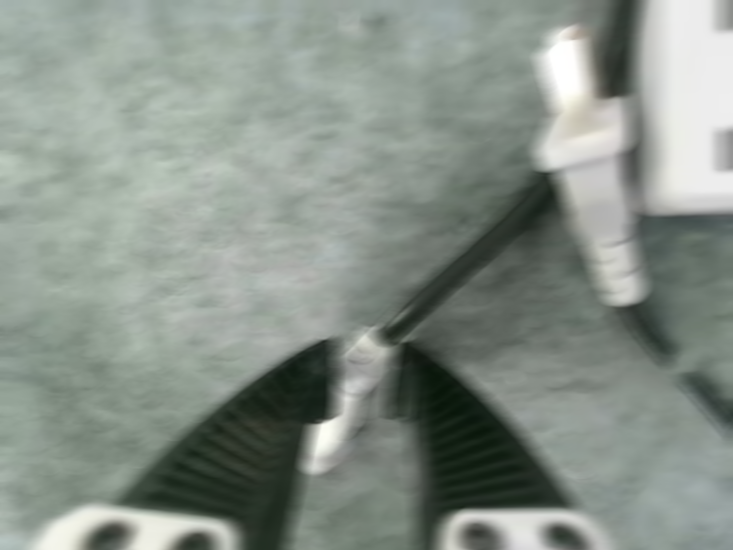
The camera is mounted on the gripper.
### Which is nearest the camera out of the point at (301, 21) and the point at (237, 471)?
The point at (237, 471).

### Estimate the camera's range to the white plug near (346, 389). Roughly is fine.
About 0.13 metres.

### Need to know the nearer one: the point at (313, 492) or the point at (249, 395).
The point at (249, 395).

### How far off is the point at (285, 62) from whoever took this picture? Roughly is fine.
About 0.13 metres.

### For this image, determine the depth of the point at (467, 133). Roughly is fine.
About 0.12 metres.

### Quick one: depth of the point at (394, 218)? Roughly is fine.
About 0.14 metres.

